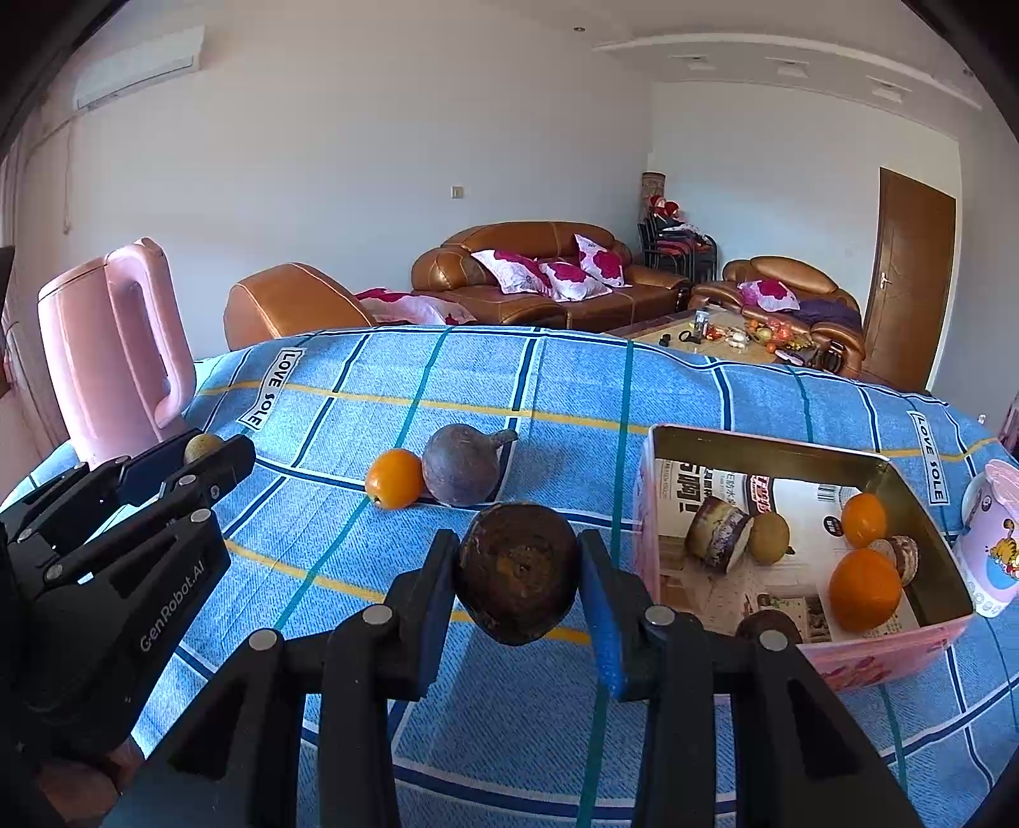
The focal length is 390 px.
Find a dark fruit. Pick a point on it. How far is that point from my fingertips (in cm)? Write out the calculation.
Where the fingertips would meet: at (517, 546), depth ≈ 12.9 cm
Dark fruit: at (518, 564), depth ≈ 10.1 cm
Forward = object depth − fingertip depth = 10.1 − 12.9 = -2.8 cm
Right of the fingertips ≈ 0.0 cm
Down from the fingertips ≈ -0.3 cm
Straight-line distance = √(forward² + right² + down²) = √((-2.8)² + 0.0² + (-0.3)²) = 2.8 cm
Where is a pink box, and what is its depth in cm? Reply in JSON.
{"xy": [840, 463], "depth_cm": 20.5}
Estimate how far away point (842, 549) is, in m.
0.18
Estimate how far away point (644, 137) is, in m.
3.15
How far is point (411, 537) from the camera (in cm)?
21.1
